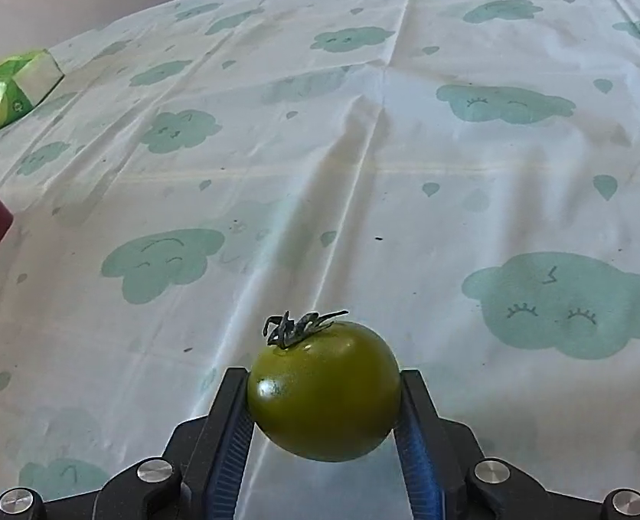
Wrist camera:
(1) Between the spot at pixel (x=263, y=442) and the spot at pixel (x=298, y=201), which is nearer the lens?
Solution: the spot at pixel (x=263, y=442)
(2) How far apart, point to point, are the spot at pixel (x=298, y=201) and the spot at pixel (x=138, y=130)? Answer in cm.
Solution: 17.4 cm
(3) I'm wondering how far the spot at pixel (x=256, y=305) is from the spot at pixel (x=439, y=306). Answer in cm.
Solution: 6.8 cm
(4) Is the spot at pixel (x=187, y=340) further away from the camera than the spot at pixel (x=138, y=130)?
Solution: no
(5) The spot at pixel (x=439, y=306) — depth? Answer in cm.
Solution: 15.9 cm
(6) Check whether the distance from the camera to the spot at pixel (x=256, y=305) exceeds 38 cm.
Solution: no
